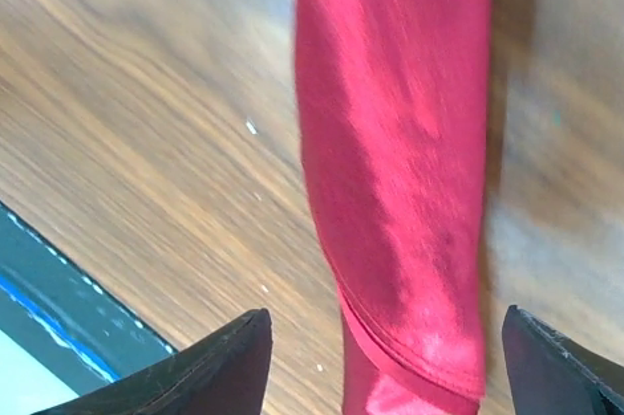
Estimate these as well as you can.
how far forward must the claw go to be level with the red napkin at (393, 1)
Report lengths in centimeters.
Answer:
6.3 centimeters along the approach axis.
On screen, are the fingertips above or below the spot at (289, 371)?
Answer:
The fingertips appear above the spot at (289, 371) in the image.
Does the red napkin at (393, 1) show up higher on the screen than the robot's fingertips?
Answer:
Yes.
